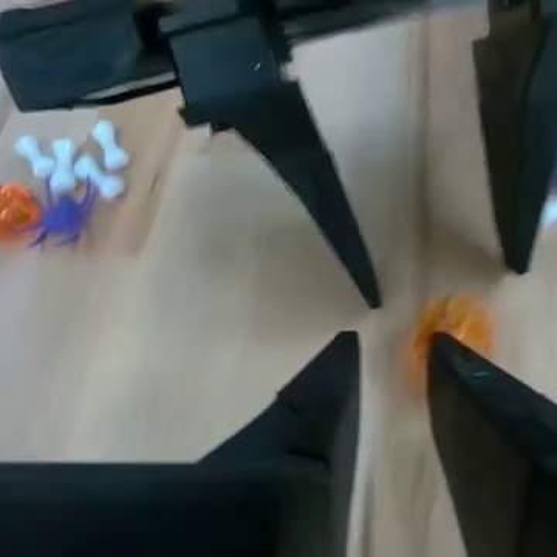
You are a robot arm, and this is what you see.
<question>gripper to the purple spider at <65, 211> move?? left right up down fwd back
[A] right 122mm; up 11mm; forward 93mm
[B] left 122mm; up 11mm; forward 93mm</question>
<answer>B</answer>
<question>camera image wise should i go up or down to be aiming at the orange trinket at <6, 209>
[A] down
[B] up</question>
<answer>B</answer>
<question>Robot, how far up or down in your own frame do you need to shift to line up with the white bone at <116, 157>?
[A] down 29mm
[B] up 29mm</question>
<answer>B</answer>
